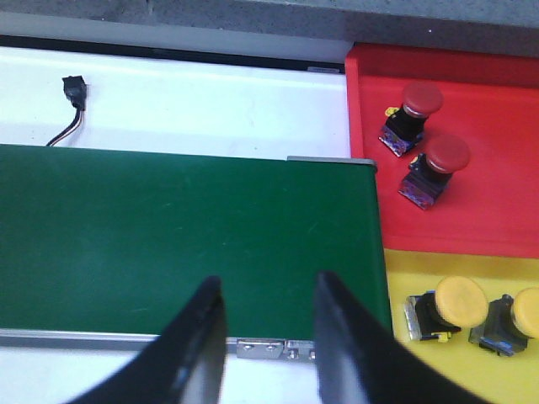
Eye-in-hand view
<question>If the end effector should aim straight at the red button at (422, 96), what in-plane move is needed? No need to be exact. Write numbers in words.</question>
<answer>right: one hundred forty millimetres, then up: eighteen millimetres</answer>
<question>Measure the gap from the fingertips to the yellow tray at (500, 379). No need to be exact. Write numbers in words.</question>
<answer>three hundred nineteen millimetres</answer>
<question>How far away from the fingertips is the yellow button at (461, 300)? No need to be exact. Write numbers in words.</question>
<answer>two hundred thirty-one millimetres</answer>
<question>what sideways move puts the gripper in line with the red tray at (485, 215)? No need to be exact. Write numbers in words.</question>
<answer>right: two hundred twelve millimetres</answer>
